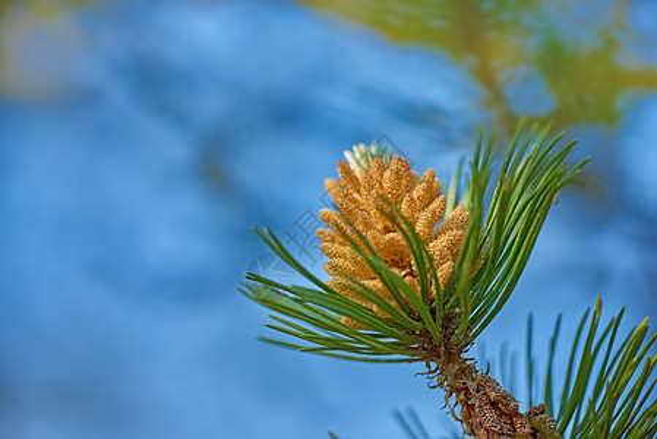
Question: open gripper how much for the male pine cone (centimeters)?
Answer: 3.9

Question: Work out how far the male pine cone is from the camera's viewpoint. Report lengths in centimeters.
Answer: 25.6

